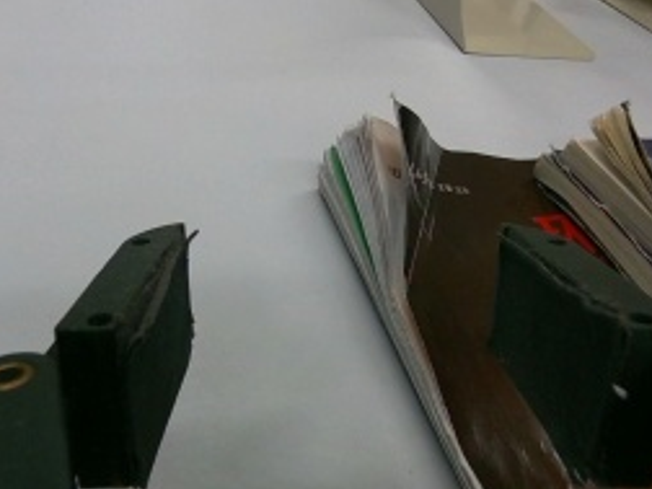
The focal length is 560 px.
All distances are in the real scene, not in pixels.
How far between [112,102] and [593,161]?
0.169 metres

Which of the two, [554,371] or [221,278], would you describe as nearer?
[554,371]

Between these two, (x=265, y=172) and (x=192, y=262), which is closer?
(x=192, y=262)

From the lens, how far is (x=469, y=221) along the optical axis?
0.589 ft

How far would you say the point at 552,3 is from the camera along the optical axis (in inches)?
14.52

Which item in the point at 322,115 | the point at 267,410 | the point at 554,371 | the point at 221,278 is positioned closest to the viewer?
the point at 554,371

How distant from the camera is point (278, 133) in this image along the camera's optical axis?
8.22 inches

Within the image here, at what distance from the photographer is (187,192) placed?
17.7 cm

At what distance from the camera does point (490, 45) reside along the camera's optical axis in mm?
297

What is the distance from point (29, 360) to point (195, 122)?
0.151 m

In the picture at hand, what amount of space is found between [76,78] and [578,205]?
0.189 meters

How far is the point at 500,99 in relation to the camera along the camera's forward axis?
25.9 centimetres

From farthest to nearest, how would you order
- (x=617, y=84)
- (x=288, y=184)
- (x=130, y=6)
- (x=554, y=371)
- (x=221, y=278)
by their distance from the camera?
(x=617, y=84) → (x=130, y=6) → (x=288, y=184) → (x=221, y=278) → (x=554, y=371)

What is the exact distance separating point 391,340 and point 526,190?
85 millimetres

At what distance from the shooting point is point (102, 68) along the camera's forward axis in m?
0.219

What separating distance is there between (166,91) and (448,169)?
11.2cm

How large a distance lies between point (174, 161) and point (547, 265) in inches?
5.31

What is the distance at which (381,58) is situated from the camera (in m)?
0.267

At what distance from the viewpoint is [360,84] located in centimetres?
24.6

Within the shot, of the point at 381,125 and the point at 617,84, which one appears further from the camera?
the point at 617,84

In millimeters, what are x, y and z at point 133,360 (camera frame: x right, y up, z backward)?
(-24, -14, -69)

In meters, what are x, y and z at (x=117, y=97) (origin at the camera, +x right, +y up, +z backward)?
(-0.080, 0.056, -0.208)

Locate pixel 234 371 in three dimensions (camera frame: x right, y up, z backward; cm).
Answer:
(-2.2, -3.1, -13.6)
